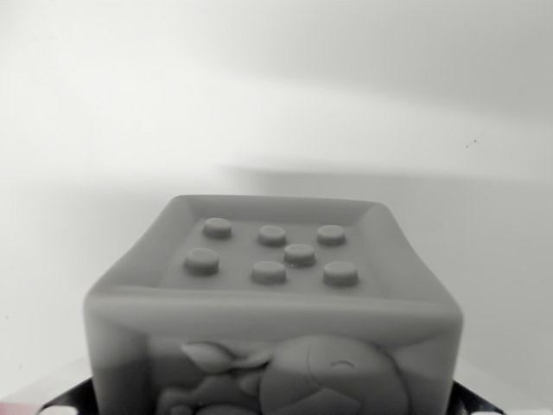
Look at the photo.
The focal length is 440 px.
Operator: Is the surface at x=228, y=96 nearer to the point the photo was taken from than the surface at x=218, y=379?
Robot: no
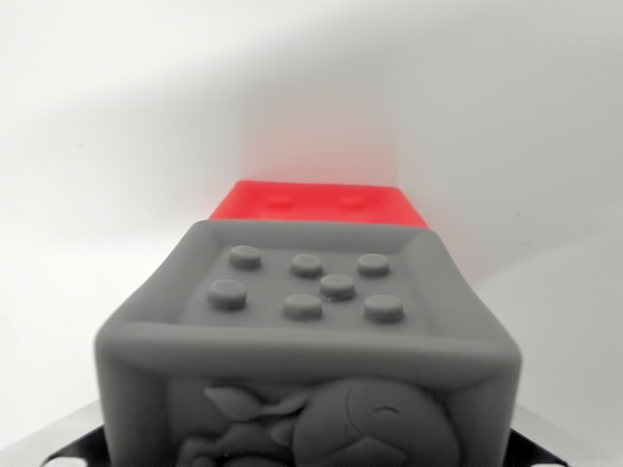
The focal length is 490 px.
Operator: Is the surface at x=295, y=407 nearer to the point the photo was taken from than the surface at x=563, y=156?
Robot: yes
